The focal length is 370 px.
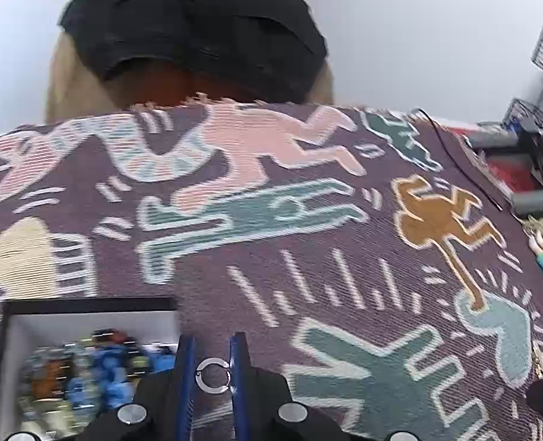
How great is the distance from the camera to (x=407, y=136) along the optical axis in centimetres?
52.3

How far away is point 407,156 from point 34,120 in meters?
1.653

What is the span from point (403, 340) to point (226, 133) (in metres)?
0.292

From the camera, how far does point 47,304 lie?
0.172 meters

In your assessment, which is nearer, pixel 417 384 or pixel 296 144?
pixel 417 384

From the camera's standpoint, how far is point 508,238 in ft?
1.362

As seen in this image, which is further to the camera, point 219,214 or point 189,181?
point 189,181

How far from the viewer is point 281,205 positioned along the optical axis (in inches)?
13.98

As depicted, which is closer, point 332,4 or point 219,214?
point 219,214

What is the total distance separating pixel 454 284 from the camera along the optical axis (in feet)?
1.085

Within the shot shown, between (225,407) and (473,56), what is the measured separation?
3.628ft

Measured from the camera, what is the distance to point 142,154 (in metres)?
0.373

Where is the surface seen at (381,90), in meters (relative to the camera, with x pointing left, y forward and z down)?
(-0.427, 1.281, -0.492)

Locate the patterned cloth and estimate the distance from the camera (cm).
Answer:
(332, 224), 35.1 cm

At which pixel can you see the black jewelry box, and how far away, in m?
[87,302], 0.178 m

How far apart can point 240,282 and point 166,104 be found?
398mm

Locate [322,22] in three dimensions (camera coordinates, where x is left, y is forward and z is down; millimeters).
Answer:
(-261, 1481, -898)

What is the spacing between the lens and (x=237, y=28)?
57.4cm

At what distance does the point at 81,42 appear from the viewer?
447 mm
